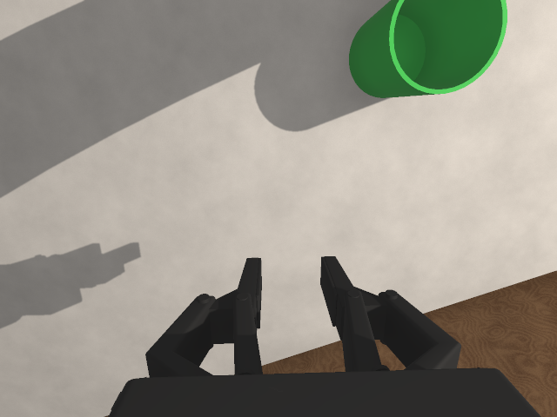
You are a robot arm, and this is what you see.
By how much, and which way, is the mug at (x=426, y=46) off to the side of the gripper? Something like 5.6 inches to the right.
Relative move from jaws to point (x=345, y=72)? 2.6 inches to the right, 4.6 inches up and 7.5 inches forward to reach point (x=345, y=72).
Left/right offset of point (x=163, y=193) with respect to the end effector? Roughly 5.2 inches to the left.
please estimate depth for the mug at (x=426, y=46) I'd estimate 11.5 inches.
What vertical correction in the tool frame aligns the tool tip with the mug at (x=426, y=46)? Shift 5.5 inches up to line up.
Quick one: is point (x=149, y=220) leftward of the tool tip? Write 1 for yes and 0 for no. 1
